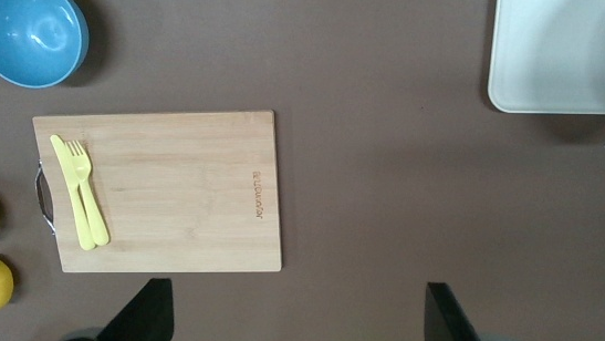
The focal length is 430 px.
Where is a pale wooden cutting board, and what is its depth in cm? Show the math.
Pixel: (184, 183)
Endpoints: (51, 194), (277, 191)
Size in pixels = sqrt((277 - 51)^2 + (194 - 191)^2) = 226 px
Actual size ≈ 32.4 cm
Depth = focal length * actual size / size in pixels = 430 * 32.4 / 226 = 61.6 cm
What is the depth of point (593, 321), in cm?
65.7
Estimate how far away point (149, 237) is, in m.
0.621
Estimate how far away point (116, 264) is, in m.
0.633
